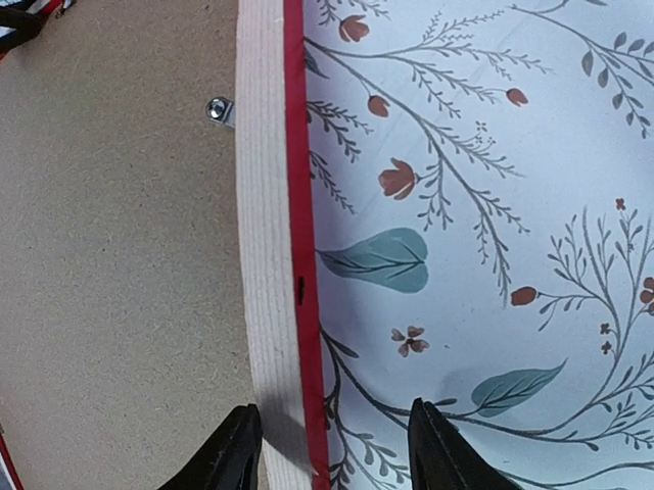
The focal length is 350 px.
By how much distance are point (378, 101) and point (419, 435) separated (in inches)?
3.94

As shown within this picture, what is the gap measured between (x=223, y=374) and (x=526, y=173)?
0.12m

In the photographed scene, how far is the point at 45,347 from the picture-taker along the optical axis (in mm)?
159

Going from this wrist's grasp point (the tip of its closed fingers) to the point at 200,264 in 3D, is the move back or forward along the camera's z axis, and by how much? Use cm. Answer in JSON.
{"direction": "forward", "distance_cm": 2.9}

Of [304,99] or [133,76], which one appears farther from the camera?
[133,76]

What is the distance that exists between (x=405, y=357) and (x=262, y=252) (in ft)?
0.18

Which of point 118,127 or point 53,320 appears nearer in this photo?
point 118,127

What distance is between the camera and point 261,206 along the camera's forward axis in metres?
0.10

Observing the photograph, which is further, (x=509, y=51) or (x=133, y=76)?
(x=133, y=76)

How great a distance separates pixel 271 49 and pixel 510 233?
3.72 inches

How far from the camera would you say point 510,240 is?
3.69 inches

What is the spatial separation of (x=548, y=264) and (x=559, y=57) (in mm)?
68

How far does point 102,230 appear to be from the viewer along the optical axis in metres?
0.14

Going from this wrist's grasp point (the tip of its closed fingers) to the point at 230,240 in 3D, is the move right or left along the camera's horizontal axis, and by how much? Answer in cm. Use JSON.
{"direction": "left", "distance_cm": 3.6}

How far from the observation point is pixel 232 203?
117mm

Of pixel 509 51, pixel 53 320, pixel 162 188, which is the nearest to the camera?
pixel 509 51

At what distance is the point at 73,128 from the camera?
14.4cm

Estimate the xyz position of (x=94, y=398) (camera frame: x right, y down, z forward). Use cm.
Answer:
(-12.8, 8.4, 14.7)

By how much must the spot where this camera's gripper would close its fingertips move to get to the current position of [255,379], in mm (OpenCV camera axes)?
(-25, -8, 13)

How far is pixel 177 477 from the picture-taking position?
5.7 centimetres

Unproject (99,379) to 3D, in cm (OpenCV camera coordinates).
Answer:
(-11.9, 7.0, 14.4)

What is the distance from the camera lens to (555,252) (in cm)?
9.0

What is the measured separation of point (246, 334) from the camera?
0.12 metres

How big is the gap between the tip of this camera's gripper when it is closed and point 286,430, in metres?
0.02

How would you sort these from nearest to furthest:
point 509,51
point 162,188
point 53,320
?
1. point 509,51
2. point 162,188
3. point 53,320

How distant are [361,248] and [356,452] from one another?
7.3 centimetres

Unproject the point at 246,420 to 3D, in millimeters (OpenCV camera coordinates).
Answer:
(-23, 50, 87)
